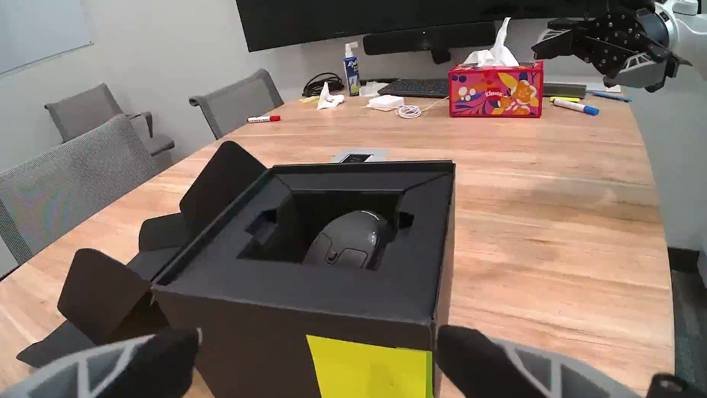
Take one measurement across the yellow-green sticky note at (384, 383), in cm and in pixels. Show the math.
True span ≈ 7.9 cm
Edges: (315, 375), (431, 390)
Apparent span = √((431 − 315)² + (390 − 375)²) = 117 px
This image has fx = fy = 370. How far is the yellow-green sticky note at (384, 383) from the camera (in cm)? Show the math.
Distance = focal length × true span ÷ apparent span = 370 × 7.9 ÷ 117 = 25.0 cm
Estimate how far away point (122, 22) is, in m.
2.050
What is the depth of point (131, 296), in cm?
30.5
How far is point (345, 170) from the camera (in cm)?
40.5
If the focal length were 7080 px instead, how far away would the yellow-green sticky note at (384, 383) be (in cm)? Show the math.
Distance = focal length × true span ÷ apparent span = 7080 × 7.9 ÷ 117 = 478.1 cm
